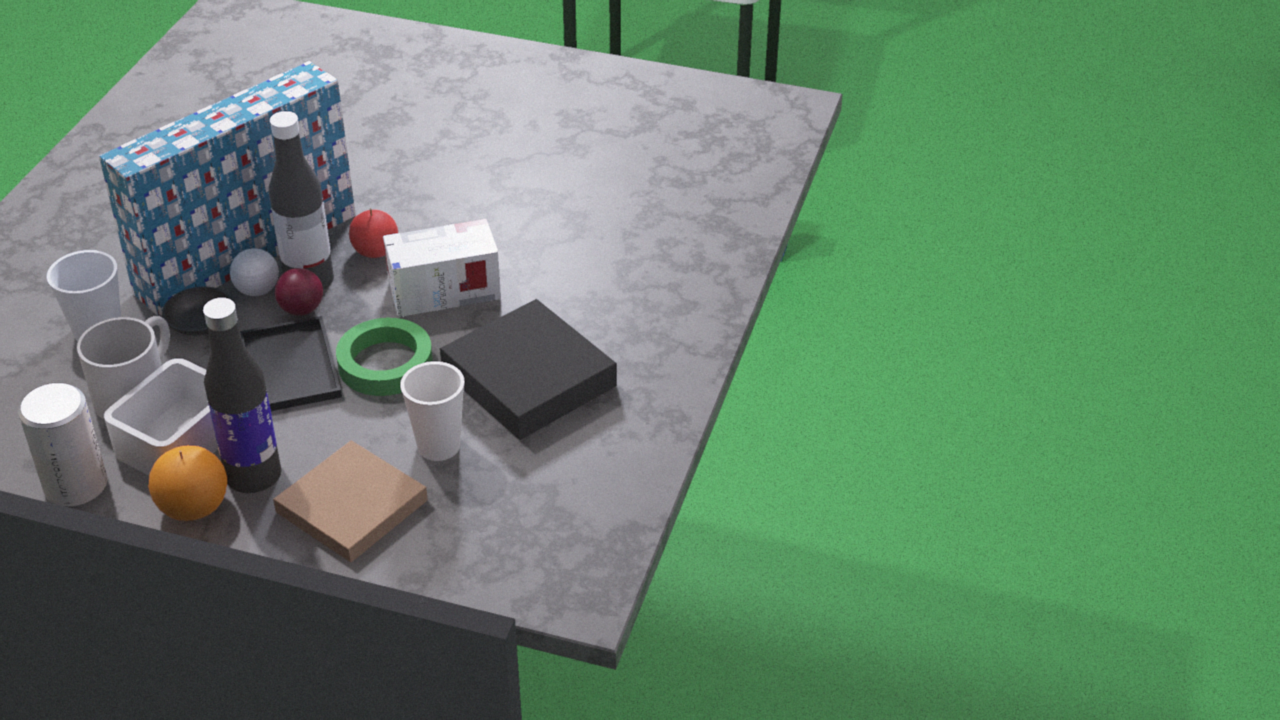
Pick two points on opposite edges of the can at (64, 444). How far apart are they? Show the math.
Actual span ≈ 6.4 cm
Edge pixels: (32, 454), (95, 435)
Span in the image = √((95 - 32)² + (454 - 435)²) = 66 px
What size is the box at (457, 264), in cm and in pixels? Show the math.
Actual span ≈ 13.0 cm
Edge pixels: (388, 277), (498, 258)
Span in the image = √((498 - 388)² + (277 - 258)²) = 112 px
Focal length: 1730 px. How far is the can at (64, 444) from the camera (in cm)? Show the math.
Distance = focal length · actual span / span in the image = 1730 · 6.4 / 66 = 167.8 cm
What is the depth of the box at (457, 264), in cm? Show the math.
Distance = focal length · actual span / span in the image = 1730 · 13.0 / 112 = 200.8 cm
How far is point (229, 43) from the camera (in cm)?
250.4
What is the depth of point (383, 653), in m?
1.296
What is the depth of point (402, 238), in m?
2.044
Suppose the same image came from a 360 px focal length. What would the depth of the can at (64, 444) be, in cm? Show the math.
Distance = focal length · actual span / span in the image = 360 · 6.4 / 66 = 34.9 cm
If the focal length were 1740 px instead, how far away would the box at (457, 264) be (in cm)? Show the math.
Distance = focal length · actual span / span in the image = 1740 · 13.0 / 112 = 202.0 cm
